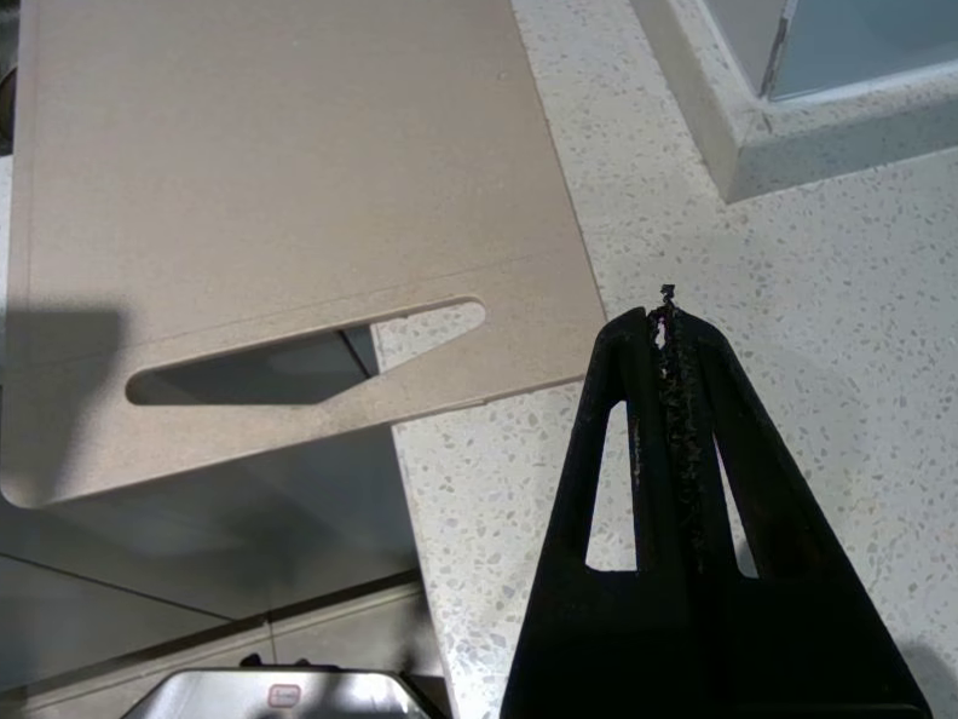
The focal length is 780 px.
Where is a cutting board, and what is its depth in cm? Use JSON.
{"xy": [288, 180], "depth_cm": 33.7}
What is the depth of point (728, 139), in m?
0.330
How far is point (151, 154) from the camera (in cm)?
34.0
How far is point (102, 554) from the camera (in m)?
0.636
